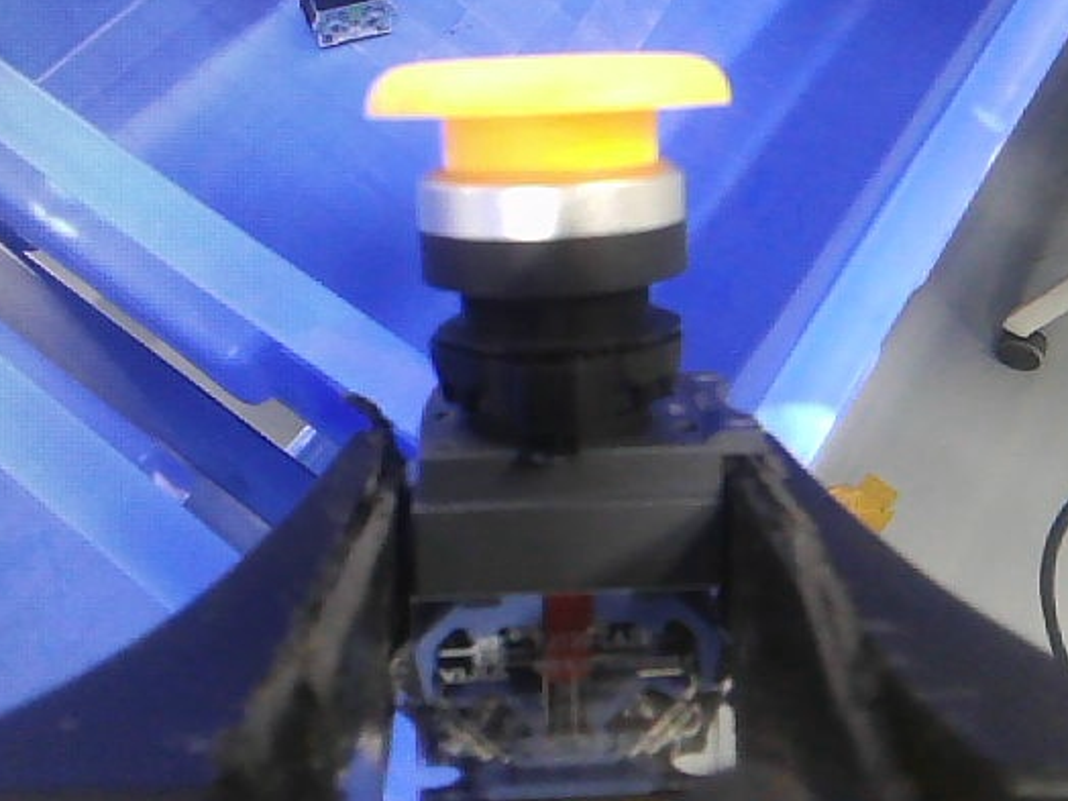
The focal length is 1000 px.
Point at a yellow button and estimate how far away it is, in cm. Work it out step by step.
Position in the image: (557, 115)
Edge pixels: (546, 56), (553, 176)
Apparent size = sqrt((553 - 546)^2 + (176 - 56)^2) = 120 px
Real size: about 1.3 cm
Depth = focal length * real size / apparent size = 1000 * 1.3 / 120 = 10.8 cm
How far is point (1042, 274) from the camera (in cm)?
140.5
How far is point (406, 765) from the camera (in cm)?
11.7
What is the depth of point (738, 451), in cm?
11.0
